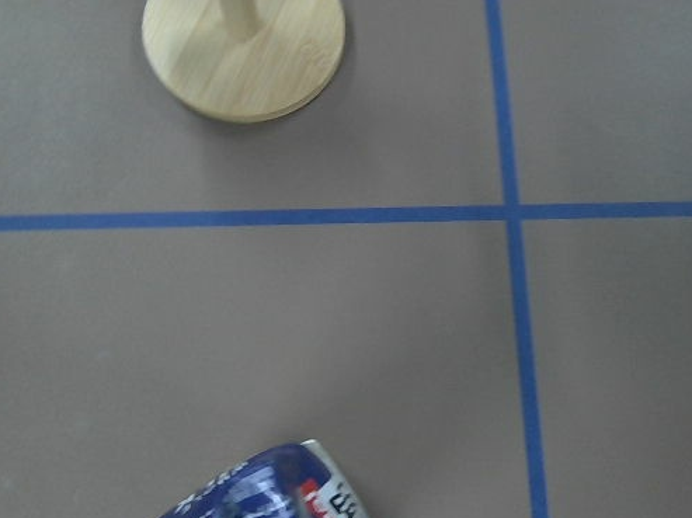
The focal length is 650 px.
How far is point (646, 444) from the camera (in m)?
0.388
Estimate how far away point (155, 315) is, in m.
0.391
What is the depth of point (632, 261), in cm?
40.8
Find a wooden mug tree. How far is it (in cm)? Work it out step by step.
Position in the image: (244, 61)
Opposite edges: (149, 60), (338, 60)
Size in pixels = 338 - 149 = 189 px
Physical size ≈ 11.8 cm
Depth = focal length × physical size / size in pixels = 650 × 11.8 / 189 = 40.6 cm
